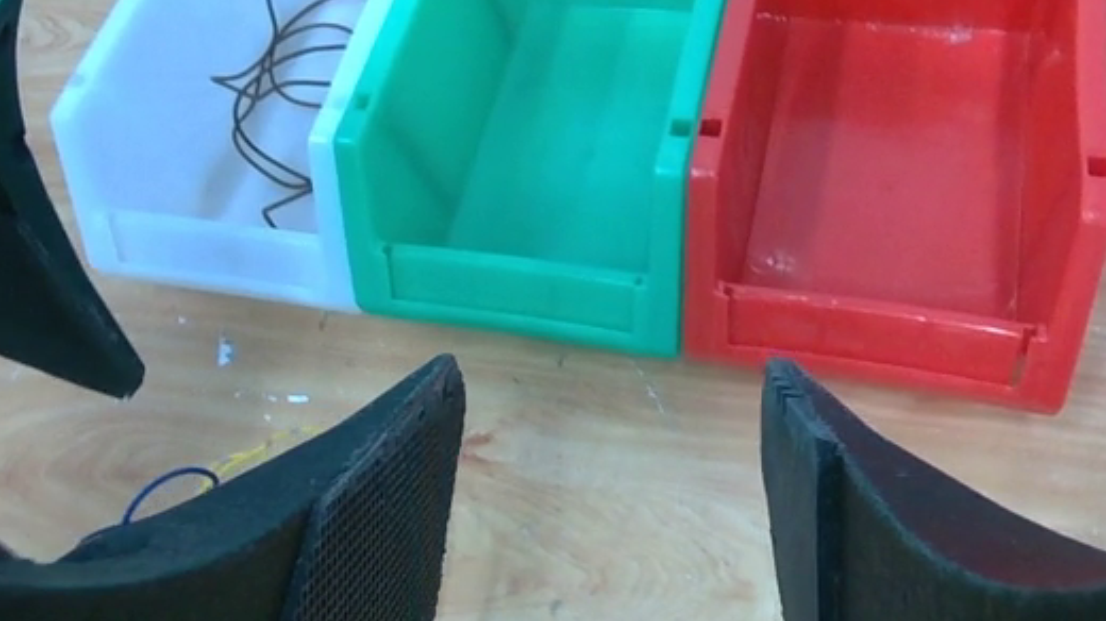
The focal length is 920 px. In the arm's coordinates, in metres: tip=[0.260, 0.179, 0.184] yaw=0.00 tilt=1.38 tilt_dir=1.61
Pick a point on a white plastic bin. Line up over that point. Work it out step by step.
White plastic bin: at (166, 192)
Spot straight below the gripper: (725, 577)
Gap right in the picture ≈ -0.227 m
Gap up in the picture ≈ 0.156 m
Picture right, in the arm's axes = (cos(yaw), sin(yaw)) = (cos(0.00), sin(0.00)) = (1.000, 0.000)
Picture up, in the arm's axes = (-sin(yaw), cos(yaw)) = (0.000, 1.000)
Move = gap right · picture right + gap up · picture up = -0.227 · (1.000, 0.000) + 0.156 · (0.000, 1.000) = (-0.227, 0.156) m
Goal = tip + move = (0.260, 0.179) + (-0.227, 0.156) = (0.033, 0.335) m
Distance to move = √((-0.227)² + 0.156²) = 0.275 m
Lined up to begin with (within 0.02 m)? 0.275 ≥ 0.02, so no
